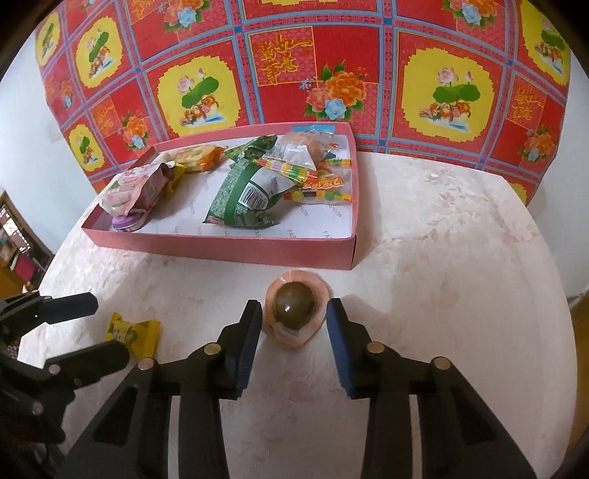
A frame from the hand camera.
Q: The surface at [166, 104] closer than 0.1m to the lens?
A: No
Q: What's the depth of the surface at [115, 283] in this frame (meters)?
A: Close to 0.159m.
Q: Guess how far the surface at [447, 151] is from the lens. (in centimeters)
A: Around 21.5cm.
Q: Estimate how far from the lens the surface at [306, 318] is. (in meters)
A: It's roughly 0.124m from the lens.
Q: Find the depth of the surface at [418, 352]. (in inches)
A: Roughly 4.2in.
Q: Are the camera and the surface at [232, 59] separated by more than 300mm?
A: No
